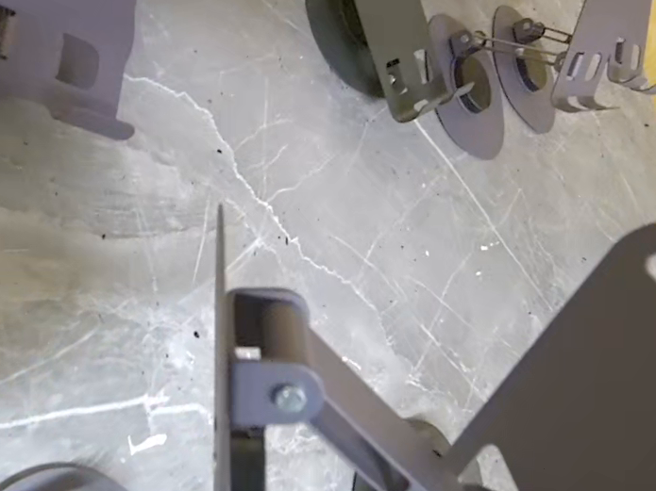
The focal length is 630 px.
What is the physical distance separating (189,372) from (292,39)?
152 millimetres

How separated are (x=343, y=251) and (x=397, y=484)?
0.569 feet

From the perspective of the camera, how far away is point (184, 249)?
220 millimetres

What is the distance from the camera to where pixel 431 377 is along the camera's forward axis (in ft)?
1.050

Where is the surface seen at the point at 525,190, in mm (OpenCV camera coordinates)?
(120, -33, 435)

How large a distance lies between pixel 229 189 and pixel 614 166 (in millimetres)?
417

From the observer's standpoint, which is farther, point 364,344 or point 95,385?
point 364,344

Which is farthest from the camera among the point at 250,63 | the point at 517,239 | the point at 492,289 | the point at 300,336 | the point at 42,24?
the point at 517,239

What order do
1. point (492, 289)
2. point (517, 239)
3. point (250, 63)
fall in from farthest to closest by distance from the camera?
point (517, 239)
point (492, 289)
point (250, 63)

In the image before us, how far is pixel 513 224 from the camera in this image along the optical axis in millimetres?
415

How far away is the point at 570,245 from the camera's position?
0.471 meters

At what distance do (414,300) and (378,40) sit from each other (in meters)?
0.118

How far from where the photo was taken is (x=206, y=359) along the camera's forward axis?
0.218 m

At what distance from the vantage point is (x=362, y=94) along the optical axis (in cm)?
32.1

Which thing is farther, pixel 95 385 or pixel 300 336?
pixel 95 385

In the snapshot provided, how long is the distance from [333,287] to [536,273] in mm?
191

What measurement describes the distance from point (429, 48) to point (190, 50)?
0.494ft

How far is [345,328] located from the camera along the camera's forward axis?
0.279m

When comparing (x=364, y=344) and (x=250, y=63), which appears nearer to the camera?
(x=250, y=63)

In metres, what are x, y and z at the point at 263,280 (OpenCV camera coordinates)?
(-0.026, 0.013, 0.246)

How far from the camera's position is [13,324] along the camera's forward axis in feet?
0.549

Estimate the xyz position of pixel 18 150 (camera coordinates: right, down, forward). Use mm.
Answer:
(-94, -27, 177)

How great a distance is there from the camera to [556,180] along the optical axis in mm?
475
